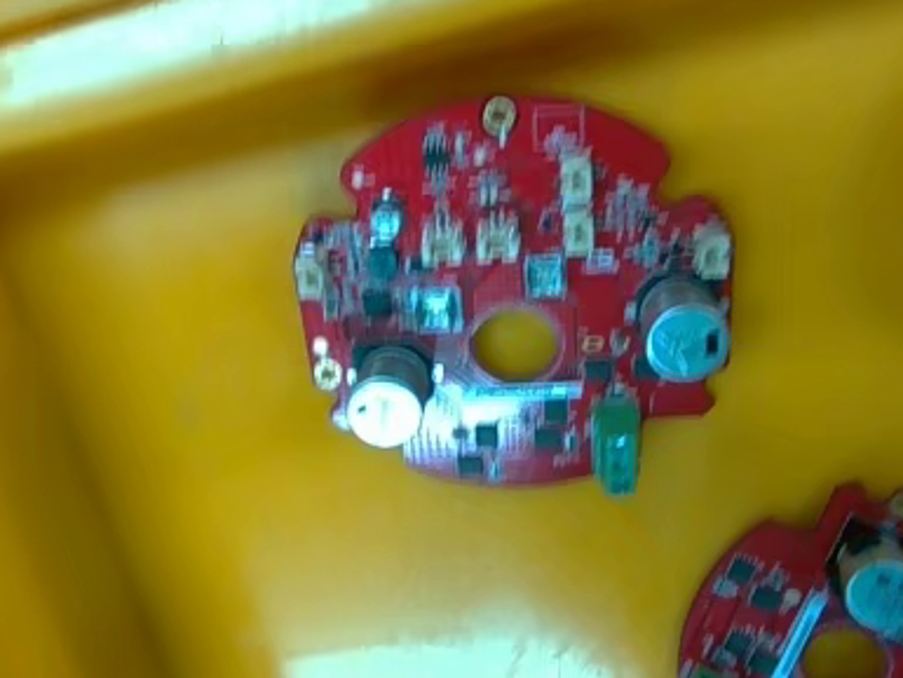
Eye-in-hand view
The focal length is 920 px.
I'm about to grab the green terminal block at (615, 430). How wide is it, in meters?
Approx. 0.010 meters
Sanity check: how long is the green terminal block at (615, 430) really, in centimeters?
Approx. 2.1 centimeters
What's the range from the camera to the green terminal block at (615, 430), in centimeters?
Approx. 19.6 centimeters
